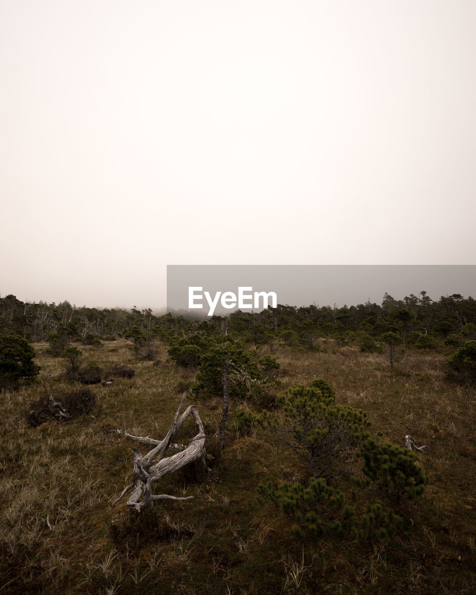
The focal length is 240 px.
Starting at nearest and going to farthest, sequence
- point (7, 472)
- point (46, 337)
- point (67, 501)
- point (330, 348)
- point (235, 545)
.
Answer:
point (235, 545) → point (67, 501) → point (7, 472) → point (330, 348) → point (46, 337)

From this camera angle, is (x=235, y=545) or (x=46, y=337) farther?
(x=46, y=337)

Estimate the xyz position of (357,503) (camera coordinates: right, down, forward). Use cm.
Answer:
(215, 372, 433)

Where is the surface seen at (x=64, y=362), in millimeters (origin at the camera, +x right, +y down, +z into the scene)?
(-12870, 4841, 17766)

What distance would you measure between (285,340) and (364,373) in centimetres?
1557

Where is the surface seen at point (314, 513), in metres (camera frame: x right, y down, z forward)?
(0.99, 2.83, 3.14)

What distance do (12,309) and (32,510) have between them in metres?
60.8

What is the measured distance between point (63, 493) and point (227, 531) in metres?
3.22

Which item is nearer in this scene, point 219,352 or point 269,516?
point 269,516

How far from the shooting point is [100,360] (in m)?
19.7

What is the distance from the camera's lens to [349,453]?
239 inches

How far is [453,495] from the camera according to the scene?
4.43 m

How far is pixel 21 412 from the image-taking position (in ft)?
27.1

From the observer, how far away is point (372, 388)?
11.4 metres

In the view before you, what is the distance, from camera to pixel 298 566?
318 centimetres

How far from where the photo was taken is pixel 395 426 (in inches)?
293

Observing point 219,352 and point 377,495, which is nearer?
point 377,495

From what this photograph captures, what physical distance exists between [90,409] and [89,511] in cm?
540

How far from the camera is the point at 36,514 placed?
3.91 metres

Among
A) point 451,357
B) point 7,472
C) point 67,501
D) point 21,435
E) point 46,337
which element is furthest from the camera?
point 46,337

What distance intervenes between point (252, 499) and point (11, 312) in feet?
193

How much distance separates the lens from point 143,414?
28.6 ft

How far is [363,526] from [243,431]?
4587mm
